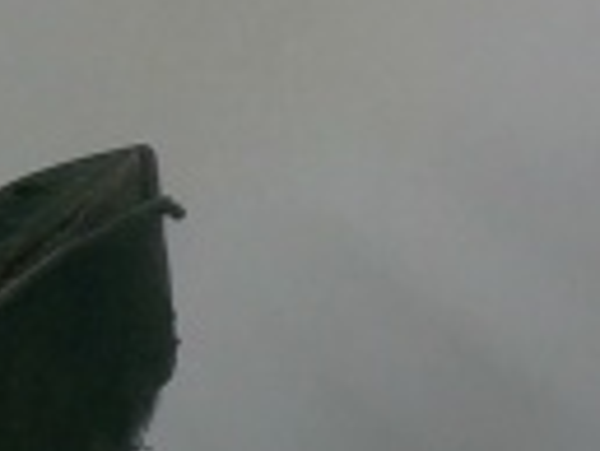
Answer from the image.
The distance from the camera to the surface at <90, 76> is 23.4 cm.
The estimated depth of the surface at <462, 262> from the camera is 17.9 cm.
The surface at <402, 2> has a depth from the camera of 21.9 cm.
Between the surface at <234, 104> and the surface at <346, 299>, the one that lies farther from the camera is the surface at <234, 104>.
The surface at <20, 127> lies at roughly 23.1 cm from the camera.
The surface at <225, 230> appears at a camera distance of 19.9 cm.
